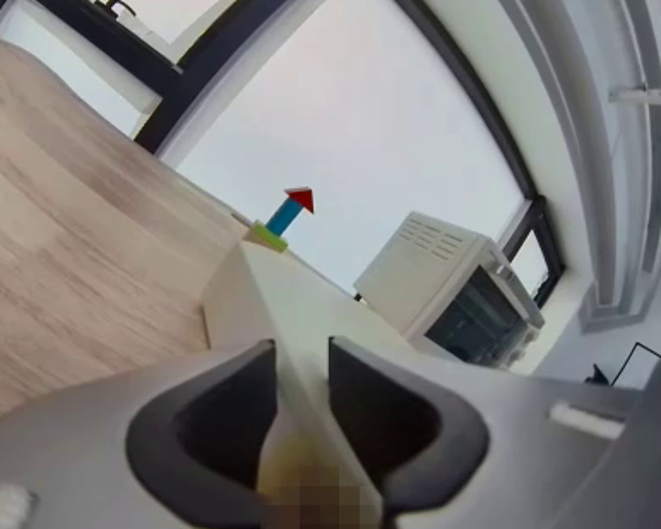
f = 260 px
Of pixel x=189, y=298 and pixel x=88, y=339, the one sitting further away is pixel x=189, y=298.
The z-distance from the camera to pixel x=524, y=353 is 61.0 cm.
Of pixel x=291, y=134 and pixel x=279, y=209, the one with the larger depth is pixel x=291, y=134.
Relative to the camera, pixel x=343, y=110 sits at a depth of 81.9 cm.
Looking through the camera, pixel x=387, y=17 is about 71.8 cm away.
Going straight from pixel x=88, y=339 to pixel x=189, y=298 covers 9.2 cm.
